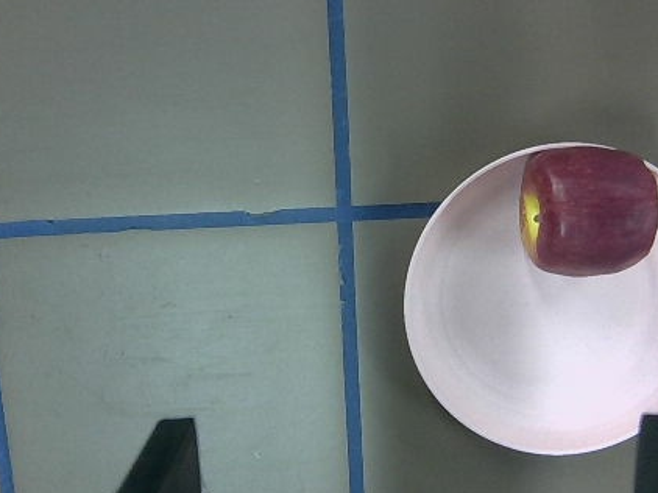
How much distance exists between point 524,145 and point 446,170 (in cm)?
5.2

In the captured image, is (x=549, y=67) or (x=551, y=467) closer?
(x=549, y=67)

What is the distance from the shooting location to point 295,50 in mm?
457

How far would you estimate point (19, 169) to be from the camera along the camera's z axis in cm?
47.5

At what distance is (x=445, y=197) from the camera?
46.7cm

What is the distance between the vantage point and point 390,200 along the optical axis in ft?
1.54

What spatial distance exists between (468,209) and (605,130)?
4.01 inches

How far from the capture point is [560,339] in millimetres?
472

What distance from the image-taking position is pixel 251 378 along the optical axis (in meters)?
0.49

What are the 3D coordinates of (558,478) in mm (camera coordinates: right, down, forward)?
(158, 159, 491)

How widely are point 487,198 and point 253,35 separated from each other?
0.582ft

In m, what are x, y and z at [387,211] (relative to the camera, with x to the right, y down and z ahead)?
(0.038, -0.023, 0.470)

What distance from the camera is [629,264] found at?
0.40 m

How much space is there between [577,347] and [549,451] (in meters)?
0.07

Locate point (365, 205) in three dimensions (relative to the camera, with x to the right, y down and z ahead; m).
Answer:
(0.024, -0.027, 0.470)

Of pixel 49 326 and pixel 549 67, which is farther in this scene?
pixel 49 326

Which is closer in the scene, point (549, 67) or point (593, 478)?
point (549, 67)

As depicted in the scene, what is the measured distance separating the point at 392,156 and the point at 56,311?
0.793 feet

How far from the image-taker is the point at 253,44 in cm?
45.8

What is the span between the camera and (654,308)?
46.4cm

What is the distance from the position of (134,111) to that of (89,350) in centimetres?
16.0
